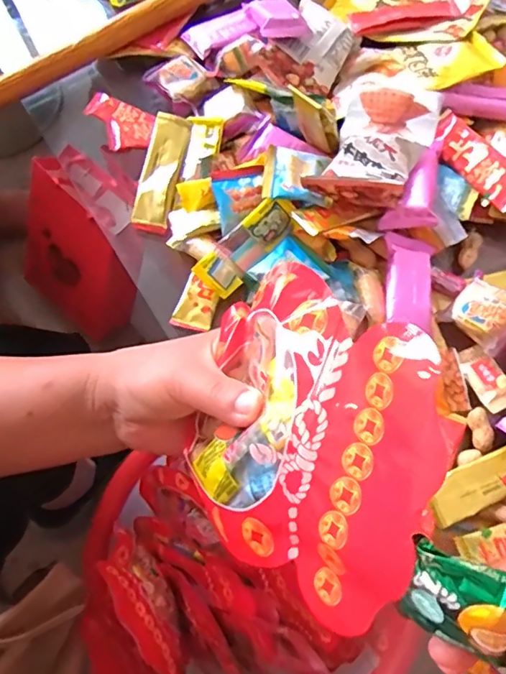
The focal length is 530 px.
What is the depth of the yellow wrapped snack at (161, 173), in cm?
47.1
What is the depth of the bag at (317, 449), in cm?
24.3
